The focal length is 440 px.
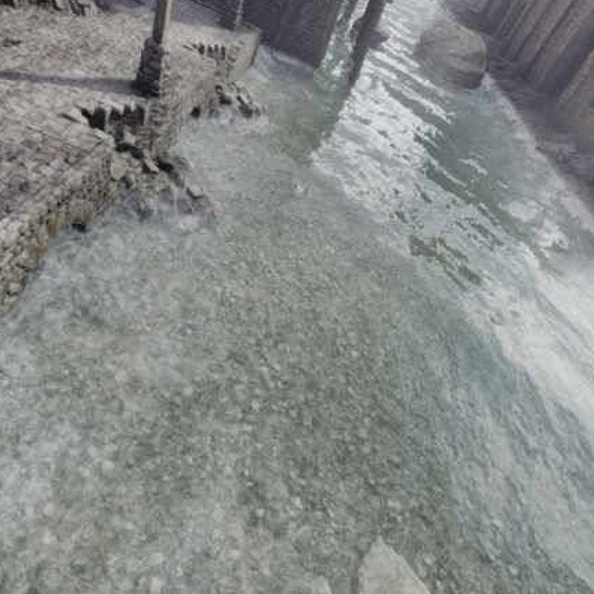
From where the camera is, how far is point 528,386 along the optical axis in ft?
42.7

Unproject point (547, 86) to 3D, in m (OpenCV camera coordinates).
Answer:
(21.50, -18.02, 38.98)

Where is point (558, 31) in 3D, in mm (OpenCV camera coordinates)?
(22999, -23329, 40130)

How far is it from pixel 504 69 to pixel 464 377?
4334 centimetres

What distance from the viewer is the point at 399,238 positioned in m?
16.5

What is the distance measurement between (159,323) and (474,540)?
304 inches

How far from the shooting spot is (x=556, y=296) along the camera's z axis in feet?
58.9

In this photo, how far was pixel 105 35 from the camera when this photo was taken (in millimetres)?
14401

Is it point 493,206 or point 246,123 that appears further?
point 493,206

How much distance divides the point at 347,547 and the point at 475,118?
34195 mm

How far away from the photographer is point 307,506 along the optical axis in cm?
778

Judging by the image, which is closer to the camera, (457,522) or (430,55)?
(457,522)

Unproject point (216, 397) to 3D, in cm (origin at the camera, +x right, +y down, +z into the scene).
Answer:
(-159, 197, 856)

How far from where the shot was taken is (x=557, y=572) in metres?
8.85

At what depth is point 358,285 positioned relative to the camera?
13.3 meters

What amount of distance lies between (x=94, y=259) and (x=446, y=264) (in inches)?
477

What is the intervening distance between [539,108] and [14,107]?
41.1 metres

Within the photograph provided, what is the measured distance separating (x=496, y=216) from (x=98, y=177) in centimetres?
1882

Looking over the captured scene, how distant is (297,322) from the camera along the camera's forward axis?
11.1 m

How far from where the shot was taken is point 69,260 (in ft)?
30.4

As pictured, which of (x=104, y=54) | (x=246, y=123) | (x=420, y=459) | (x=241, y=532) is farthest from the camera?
(x=246, y=123)

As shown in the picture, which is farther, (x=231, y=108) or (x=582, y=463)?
(x=231, y=108)

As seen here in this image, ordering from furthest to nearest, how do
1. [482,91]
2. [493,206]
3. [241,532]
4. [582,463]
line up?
1. [482,91]
2. [493,206]
3. [582,463]
4. [241,532]
